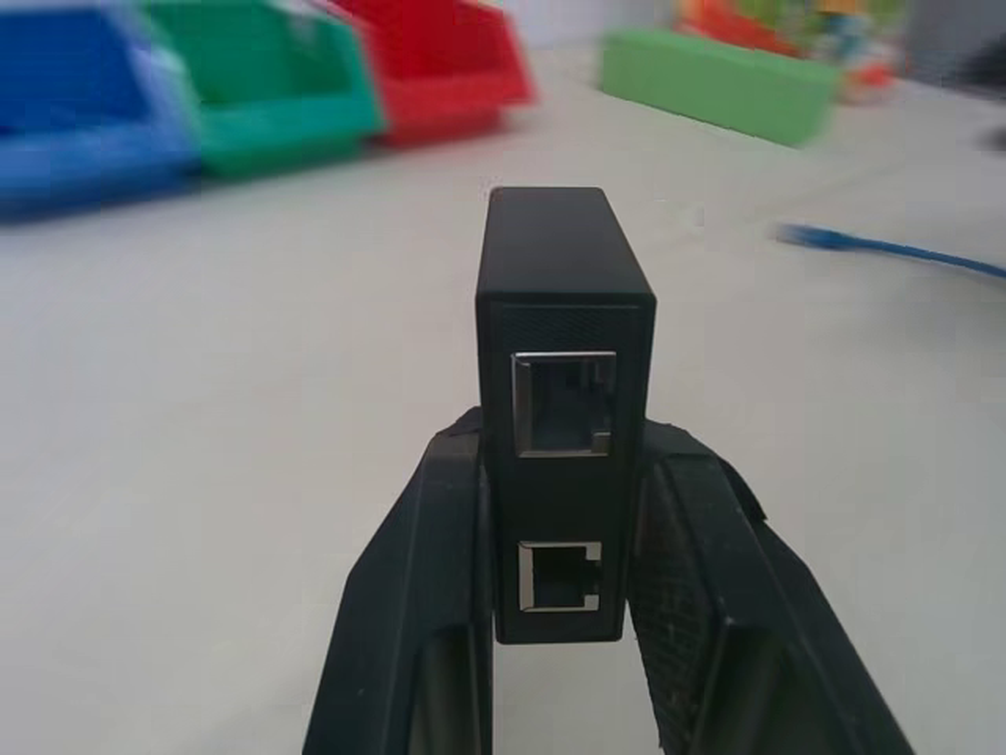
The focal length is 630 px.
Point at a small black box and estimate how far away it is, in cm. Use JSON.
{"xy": [563, 299], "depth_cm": 6.9}
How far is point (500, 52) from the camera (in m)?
0.463
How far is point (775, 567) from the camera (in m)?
0.062
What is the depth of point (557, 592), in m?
0.084
